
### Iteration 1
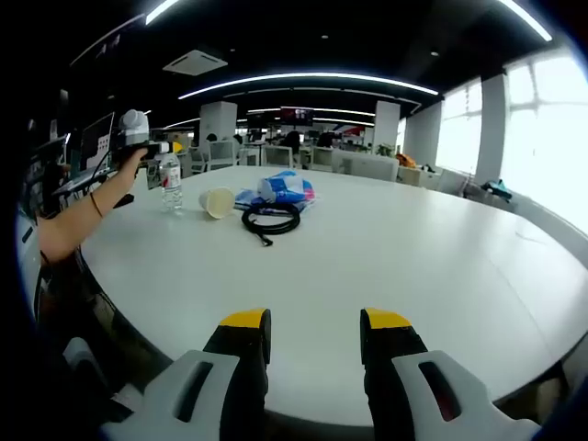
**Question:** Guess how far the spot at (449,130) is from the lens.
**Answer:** 287.0 cm

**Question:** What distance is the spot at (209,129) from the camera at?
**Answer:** 447.2 cm


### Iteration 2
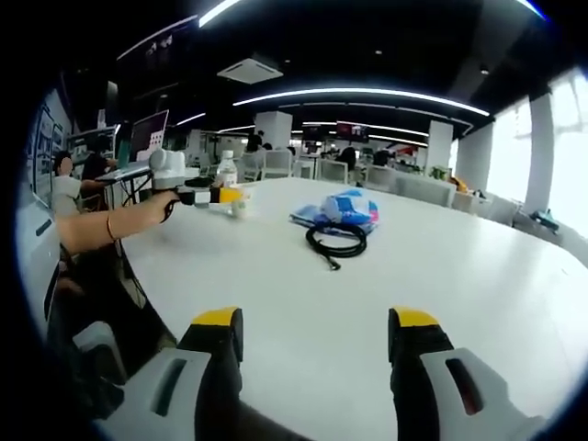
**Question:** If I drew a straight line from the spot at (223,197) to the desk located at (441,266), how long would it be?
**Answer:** 46.6 cm


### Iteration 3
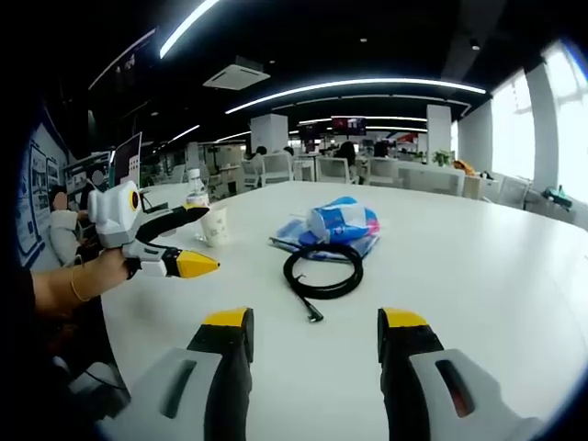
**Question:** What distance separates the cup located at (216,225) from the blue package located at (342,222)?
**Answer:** 27.0 cm


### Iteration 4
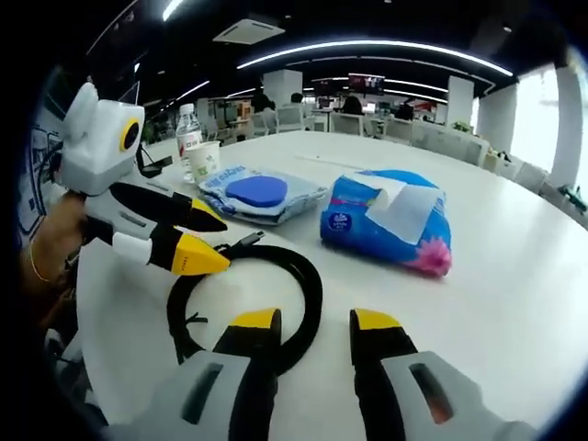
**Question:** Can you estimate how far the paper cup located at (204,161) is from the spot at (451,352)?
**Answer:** 43.3 cm

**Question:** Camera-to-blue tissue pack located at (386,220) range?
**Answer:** 16.9 cm

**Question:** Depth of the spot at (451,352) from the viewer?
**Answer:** 9.3 cm

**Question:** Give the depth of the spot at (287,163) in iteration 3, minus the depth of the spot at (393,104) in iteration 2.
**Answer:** -68.2 cm

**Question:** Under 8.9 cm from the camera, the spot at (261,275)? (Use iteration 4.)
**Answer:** no

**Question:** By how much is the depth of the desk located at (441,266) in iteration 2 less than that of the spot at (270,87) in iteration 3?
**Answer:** 335.2 cm

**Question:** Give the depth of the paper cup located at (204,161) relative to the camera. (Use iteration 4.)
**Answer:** 31.3 cm

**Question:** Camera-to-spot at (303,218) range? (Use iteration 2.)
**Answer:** 50.2 cm

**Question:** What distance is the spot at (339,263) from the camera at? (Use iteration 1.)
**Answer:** 30.6 cm

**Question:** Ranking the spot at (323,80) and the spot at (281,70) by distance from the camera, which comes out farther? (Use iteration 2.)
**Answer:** the spot at (323,80)

